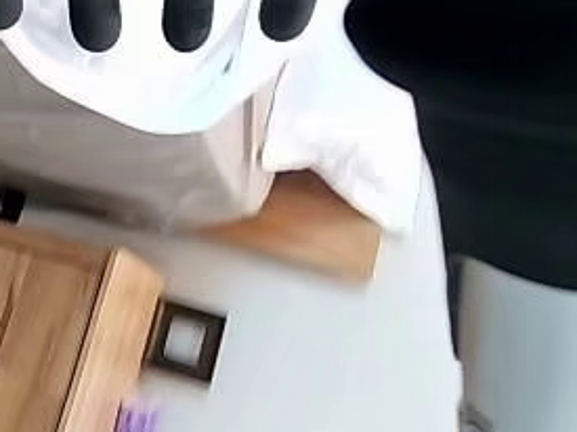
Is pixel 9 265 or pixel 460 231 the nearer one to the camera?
pixel 460 231

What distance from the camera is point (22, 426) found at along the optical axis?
903 millimetres

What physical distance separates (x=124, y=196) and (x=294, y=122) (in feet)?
0.99

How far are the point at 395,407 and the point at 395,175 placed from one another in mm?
397

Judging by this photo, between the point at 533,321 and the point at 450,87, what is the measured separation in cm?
4.1

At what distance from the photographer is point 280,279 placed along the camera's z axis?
48.76 inches

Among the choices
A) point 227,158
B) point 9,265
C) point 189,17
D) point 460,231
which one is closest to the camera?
point 460,231

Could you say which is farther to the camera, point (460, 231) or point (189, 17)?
point (189, 17)

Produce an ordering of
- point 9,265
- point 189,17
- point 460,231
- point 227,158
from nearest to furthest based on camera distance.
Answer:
point 460,231
point 189,17
point 227,158
point 9,265

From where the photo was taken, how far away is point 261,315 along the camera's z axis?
4.029ft

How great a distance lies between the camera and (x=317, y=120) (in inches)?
42.21

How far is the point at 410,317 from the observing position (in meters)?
1.21

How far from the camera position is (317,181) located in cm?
122.2

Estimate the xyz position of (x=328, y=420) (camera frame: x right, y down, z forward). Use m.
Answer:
(0.063, 0.352, 1.180)

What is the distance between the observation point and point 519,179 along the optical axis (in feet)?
0.27

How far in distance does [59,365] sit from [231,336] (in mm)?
378

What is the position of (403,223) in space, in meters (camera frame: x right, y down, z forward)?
(0.196, 0.011, 1.194)

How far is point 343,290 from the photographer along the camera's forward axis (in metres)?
1.23

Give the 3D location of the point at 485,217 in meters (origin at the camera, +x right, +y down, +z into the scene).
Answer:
(0.025, 0.000, 0.091)

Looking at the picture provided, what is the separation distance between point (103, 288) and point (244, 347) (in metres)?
0.37

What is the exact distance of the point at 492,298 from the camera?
0.10 metres

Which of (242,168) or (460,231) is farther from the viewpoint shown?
(242,168)

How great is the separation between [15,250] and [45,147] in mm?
220
